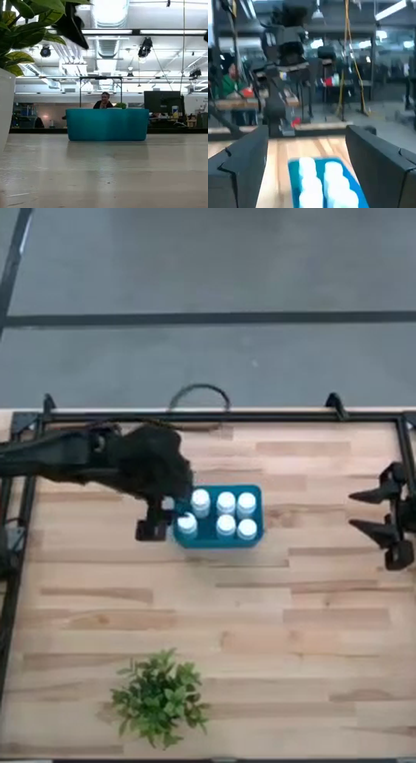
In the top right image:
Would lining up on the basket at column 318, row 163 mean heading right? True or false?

True

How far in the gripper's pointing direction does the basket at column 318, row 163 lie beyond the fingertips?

27.2 centimetres

